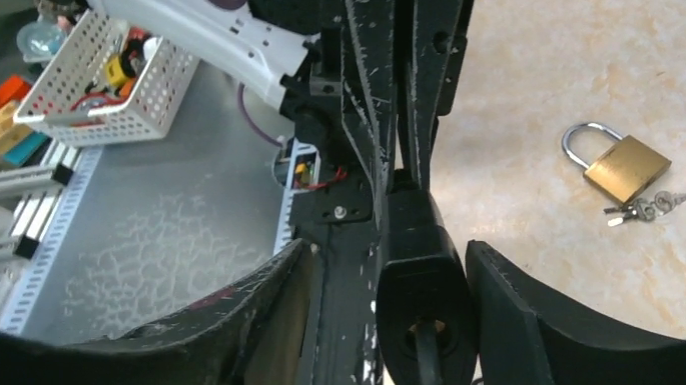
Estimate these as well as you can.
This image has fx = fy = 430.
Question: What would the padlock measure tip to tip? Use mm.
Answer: Probably 104 mm.

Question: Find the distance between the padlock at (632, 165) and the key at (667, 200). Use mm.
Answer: About 46 mm apart.

